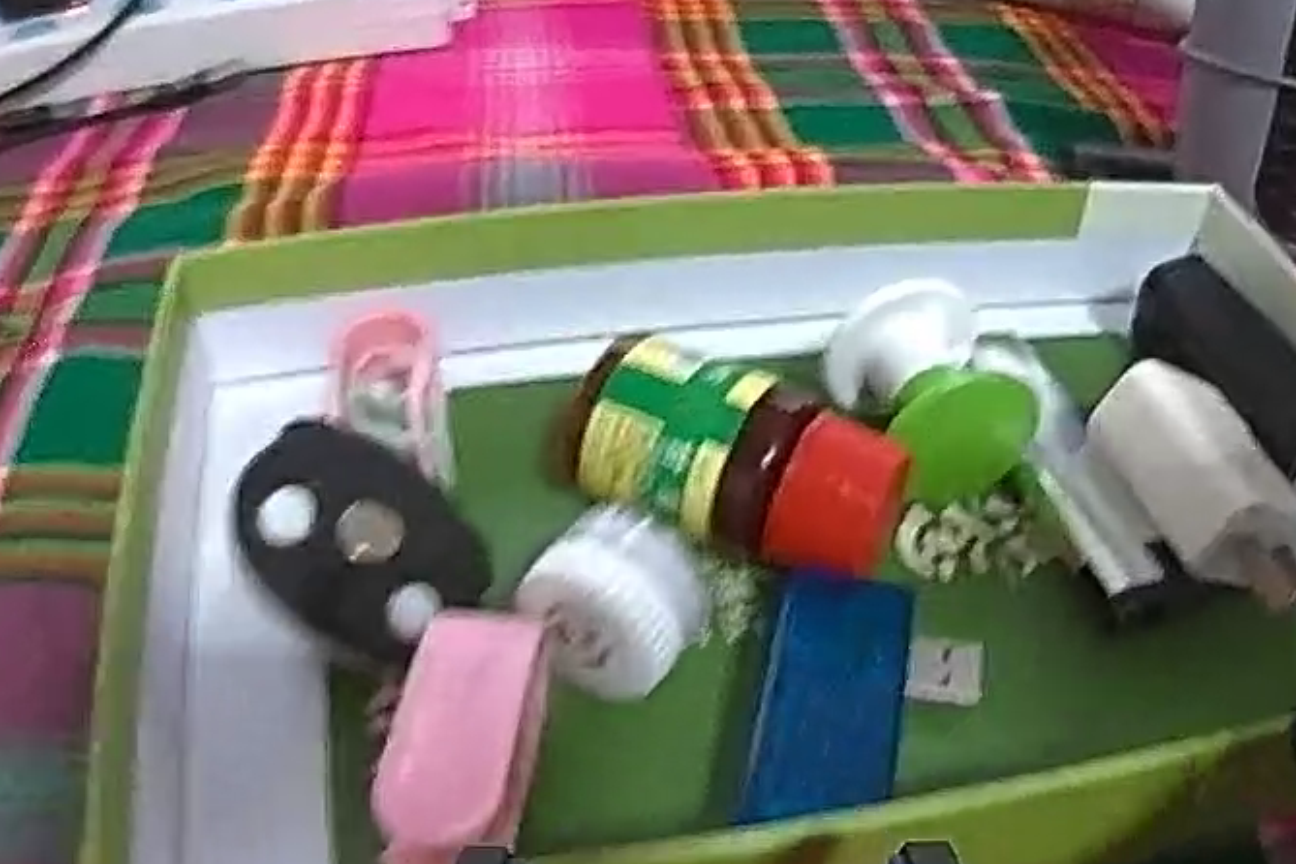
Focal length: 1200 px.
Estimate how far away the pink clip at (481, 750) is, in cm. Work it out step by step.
True size ≈ 2.1 cm
Edges: (386, 727), (535, 764)
Size in the image = √((535 - 386)² + (764 - 727)²) = 154 px
Distance from the camera = focal length × true size / size in the image = 1200 × 2.1 / 154 = 16.4 cm
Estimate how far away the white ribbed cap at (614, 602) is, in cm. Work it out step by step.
True size ≈ 2.7 cm
Edges: (554, 539), (675, 665)
Size in the image = √((675 - 554)² + (665 - 539)²) = 175 px
Distance from the camera = focal length × true size / size in the image = 1200 × 2.7 / 175 = 18.5 cm
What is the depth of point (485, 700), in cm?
16.7
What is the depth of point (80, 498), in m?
0.222
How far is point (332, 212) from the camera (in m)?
0.291
